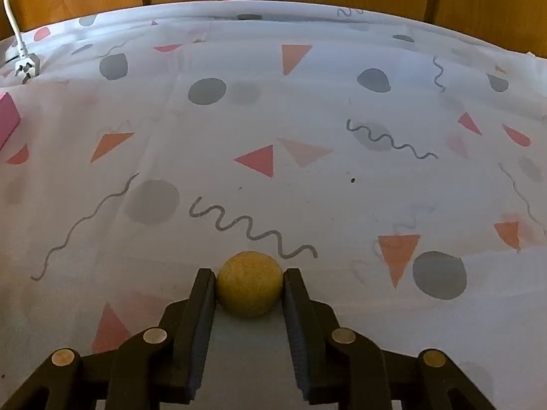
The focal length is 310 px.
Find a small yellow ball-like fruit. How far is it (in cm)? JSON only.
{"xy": [250, 290], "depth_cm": 10.9}
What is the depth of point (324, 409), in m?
0.09
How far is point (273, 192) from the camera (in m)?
0.16
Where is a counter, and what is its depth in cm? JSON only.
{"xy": [305, 127], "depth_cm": 19.8}
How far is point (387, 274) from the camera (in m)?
0.13
